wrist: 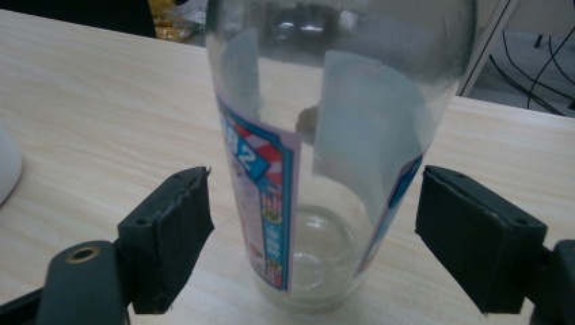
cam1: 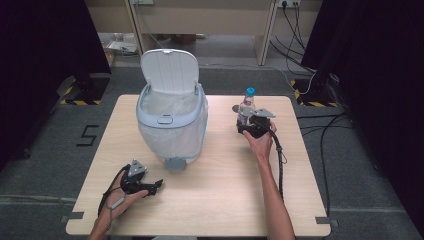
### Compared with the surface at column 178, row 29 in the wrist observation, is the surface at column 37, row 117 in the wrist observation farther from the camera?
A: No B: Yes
A

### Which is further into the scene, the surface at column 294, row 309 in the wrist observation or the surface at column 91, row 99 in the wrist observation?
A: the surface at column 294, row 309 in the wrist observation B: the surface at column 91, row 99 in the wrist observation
B

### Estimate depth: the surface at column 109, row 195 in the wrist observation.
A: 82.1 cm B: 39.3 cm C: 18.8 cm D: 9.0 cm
C

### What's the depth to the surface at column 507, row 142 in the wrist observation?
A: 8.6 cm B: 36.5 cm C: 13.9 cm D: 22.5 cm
D

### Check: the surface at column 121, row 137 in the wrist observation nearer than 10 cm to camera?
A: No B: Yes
A

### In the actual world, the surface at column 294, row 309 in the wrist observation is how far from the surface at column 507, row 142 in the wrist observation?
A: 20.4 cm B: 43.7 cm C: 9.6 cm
A

